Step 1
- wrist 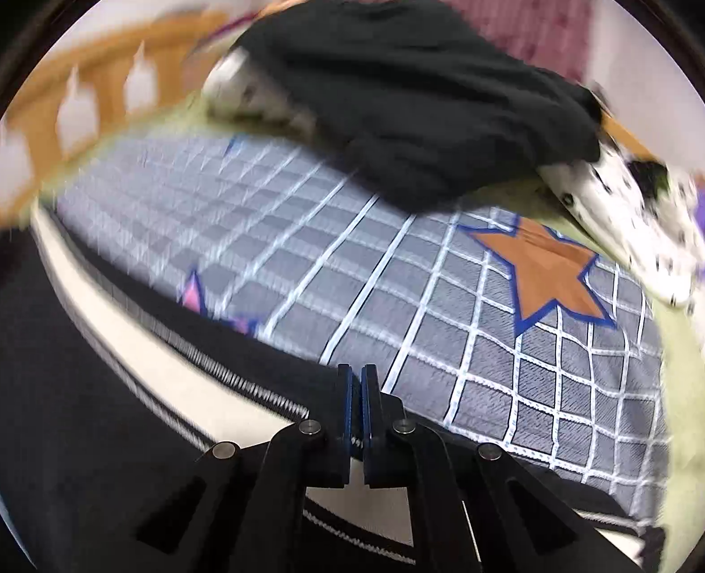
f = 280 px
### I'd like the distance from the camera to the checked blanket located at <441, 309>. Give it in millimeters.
around 197 millimetres

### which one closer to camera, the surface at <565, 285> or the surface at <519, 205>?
the surface at <565, 285>

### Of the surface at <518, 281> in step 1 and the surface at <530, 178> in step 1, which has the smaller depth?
the surface at <518, 281> in step 1

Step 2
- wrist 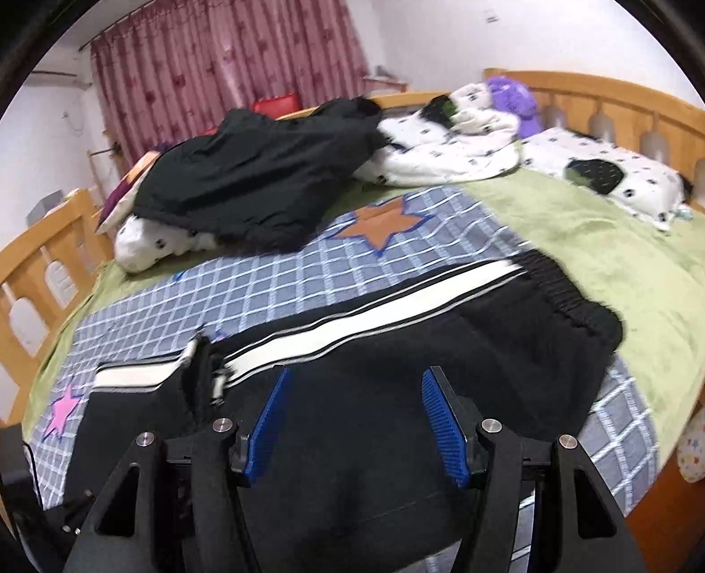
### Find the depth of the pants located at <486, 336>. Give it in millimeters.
around 210 millimetres

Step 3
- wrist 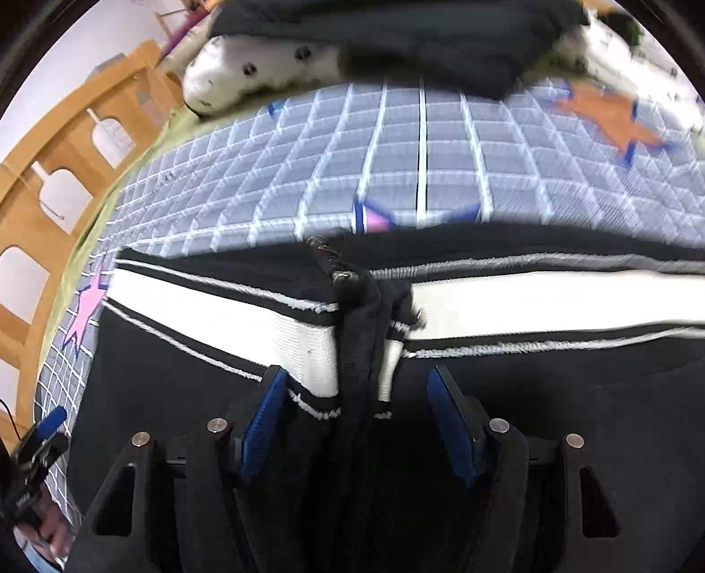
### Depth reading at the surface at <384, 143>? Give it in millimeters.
around 211 millimetres

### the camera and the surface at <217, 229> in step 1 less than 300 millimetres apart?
yes

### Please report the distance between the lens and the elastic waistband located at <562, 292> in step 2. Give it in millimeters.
around 203 millimetres

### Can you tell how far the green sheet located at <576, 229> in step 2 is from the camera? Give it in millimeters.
around 374 millimetres

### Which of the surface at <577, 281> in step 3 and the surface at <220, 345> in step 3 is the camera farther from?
the surface at <220, 345> in step 3

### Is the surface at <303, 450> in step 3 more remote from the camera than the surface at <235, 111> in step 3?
no

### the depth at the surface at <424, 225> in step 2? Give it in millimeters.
around 446 millimetres

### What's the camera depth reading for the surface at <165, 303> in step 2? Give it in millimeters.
around 457 millimetres

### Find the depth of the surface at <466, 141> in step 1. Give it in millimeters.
around 227 millimetres

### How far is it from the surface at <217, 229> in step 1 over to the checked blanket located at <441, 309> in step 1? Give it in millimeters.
around 207 millimetres

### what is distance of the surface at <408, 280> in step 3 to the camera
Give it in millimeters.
around 127 millimetres

